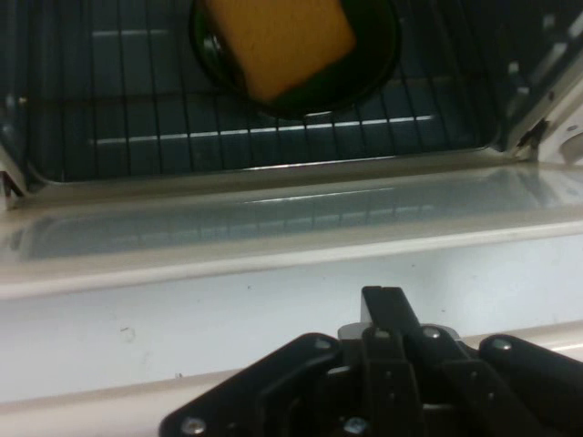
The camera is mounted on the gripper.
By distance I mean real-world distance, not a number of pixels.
(1) How far is it from the spot at 201,102 over to the spot at 19,127?
Solution: About 5.5 inches
(2) what is distance of the spot at 250,136 to the camera
Solution: About 18.0 inches
(3) How far into the scene is the spot at 176,39, counting from the camera?
Solution: About 19.0 inches
(4) Pick the nearer of the spot at 201,102 and the spot at 19,127.
Solution: The spot at 19,127
(5) Is it more than 8 inches from the camera to the spot at 194,92? (Y/N)
Solution: Y
(6) What's the depth to the spot at 180,73?
Solution: About 18.5 inches
(7) Could you estimate how far the spot at 222,406 is from the camera?
Solution: About 4.3 inches
